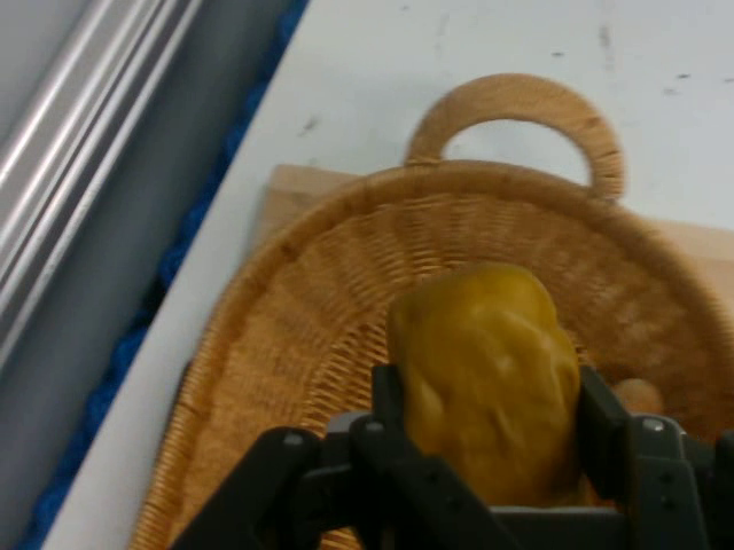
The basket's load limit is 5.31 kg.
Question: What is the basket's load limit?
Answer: 5.31 kg

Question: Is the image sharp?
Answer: No, slightly blurry

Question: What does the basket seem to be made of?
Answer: It seems to be made of woven wicker.

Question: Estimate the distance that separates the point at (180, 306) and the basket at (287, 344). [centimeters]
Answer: 9.2 centimetres

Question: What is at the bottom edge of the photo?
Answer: Black gripper jaws

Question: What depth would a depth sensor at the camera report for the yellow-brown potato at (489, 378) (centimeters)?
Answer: 15.7 centimetres

